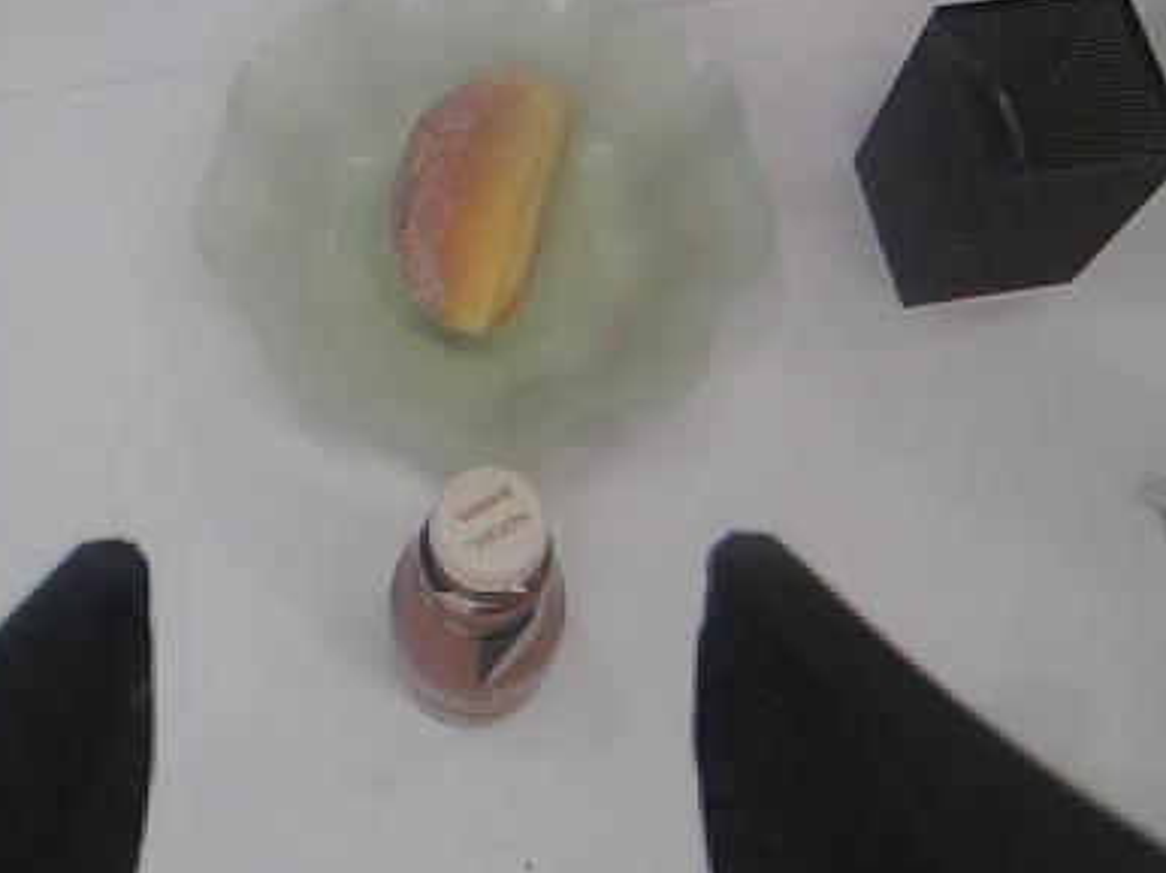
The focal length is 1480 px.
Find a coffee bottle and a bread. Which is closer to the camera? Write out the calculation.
Coffee bottle: pixel (481, 596), depth ≈ 40.4 cm
Bread: pixel (481, 197), depth ≈ 55.8 cm
Compare the depths: 40.4 < 55.8
Answer: coffee bottle
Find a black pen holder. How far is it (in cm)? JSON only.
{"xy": [1022, 146], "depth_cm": 51.0}
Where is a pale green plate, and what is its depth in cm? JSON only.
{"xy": [303, 185], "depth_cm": 60.5}
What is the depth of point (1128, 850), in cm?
7.6
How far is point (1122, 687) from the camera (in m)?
0.532
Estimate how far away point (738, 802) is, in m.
0.108
